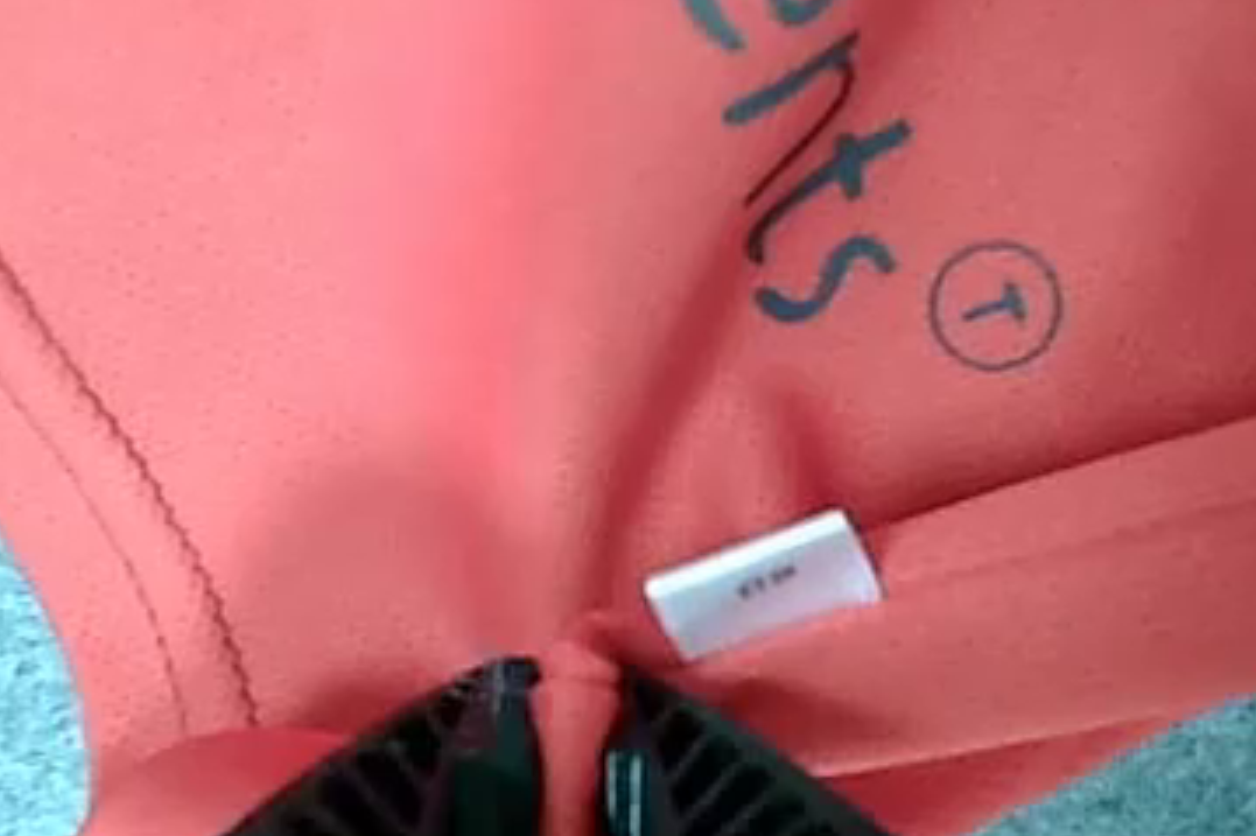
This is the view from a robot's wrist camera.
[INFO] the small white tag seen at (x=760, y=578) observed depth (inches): 6
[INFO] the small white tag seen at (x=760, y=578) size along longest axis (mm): 20
